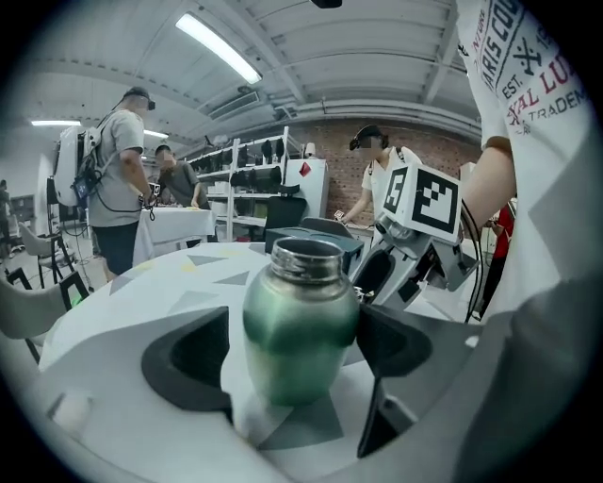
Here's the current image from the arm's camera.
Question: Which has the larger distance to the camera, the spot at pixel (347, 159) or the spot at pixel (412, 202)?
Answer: Farther: the spot at pixel (347, 159)

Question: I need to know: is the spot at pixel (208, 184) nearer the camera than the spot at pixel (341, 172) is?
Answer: No

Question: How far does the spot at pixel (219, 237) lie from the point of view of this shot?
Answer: Maybe 2.58 m.

